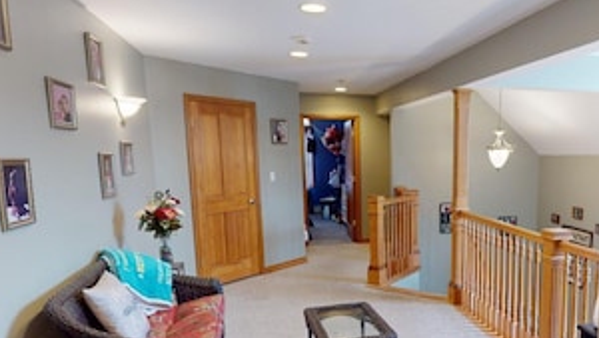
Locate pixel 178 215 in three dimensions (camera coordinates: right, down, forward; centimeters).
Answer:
(-86, 38, 404)

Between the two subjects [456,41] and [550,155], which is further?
[550,155]

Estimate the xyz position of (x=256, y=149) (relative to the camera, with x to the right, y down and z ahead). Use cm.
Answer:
(-42, -20, 601)

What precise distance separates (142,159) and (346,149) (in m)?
5.16

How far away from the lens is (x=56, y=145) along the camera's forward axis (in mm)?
2953

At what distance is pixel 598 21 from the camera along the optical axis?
2304 millimetres

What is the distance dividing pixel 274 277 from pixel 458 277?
2.30 meters

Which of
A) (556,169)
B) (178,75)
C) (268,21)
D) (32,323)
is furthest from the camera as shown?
(556,169)

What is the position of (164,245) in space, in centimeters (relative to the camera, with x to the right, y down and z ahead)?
(-100, 63, 416)

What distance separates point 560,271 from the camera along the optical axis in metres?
2.70

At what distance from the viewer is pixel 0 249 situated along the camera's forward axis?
2.30 meters

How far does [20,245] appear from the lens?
8.09 feet

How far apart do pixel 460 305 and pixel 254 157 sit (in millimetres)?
2976

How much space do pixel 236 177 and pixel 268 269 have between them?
1161 millimetres

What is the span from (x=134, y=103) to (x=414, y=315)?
278 cm

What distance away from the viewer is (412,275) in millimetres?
6154

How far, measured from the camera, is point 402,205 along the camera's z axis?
563cm

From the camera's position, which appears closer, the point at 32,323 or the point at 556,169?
the point at 32,323

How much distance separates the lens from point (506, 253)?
136 inches

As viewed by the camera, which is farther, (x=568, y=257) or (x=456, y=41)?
(x=456, y=41)

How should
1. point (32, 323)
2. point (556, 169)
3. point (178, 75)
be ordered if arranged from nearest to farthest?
point (32, 323)
point (178, 75)
point (556, 169)

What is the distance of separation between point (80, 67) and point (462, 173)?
307 centimetres

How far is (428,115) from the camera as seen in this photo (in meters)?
7.03
